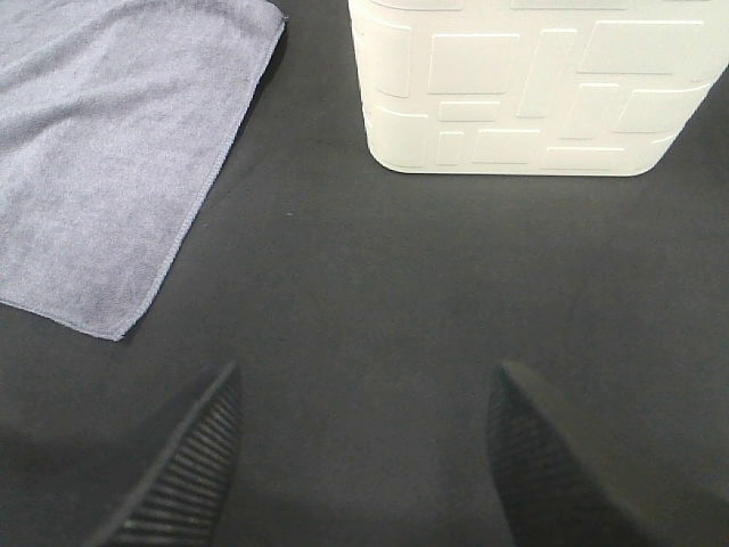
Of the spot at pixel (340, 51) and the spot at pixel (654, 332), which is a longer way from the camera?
the spot at pixel (340, 51)

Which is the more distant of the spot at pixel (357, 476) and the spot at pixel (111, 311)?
the spot at pixel (111, 311)

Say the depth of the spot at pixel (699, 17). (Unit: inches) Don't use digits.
twelve inches

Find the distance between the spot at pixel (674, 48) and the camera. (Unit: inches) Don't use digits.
thirteen inches

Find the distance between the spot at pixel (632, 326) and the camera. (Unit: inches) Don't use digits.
fourteen inches

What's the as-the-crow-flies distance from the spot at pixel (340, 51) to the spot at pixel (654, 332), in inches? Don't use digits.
fourteen inches

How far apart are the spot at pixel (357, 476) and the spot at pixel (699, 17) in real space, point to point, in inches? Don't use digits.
twelve inches

